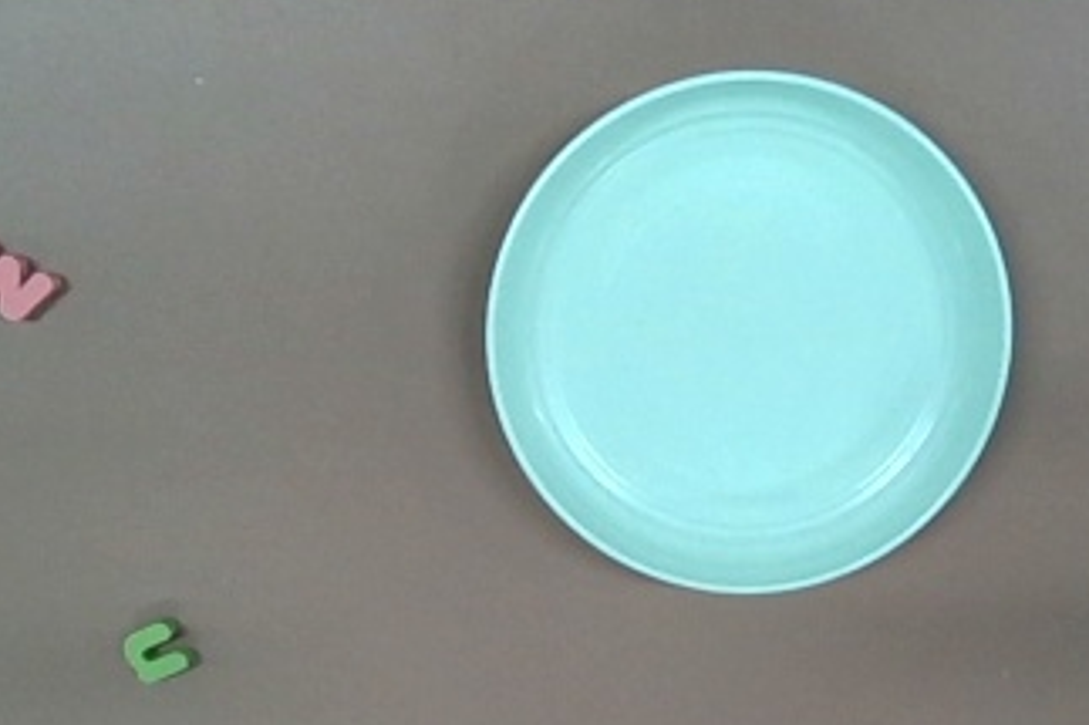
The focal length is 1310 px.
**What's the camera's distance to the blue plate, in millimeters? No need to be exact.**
about 510 mm

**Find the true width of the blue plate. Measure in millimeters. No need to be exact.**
about 198 mm

